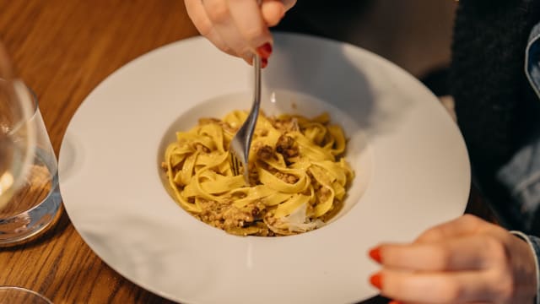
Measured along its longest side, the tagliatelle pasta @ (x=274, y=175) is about 0.13m.
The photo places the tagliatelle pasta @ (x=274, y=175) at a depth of 0.63m.
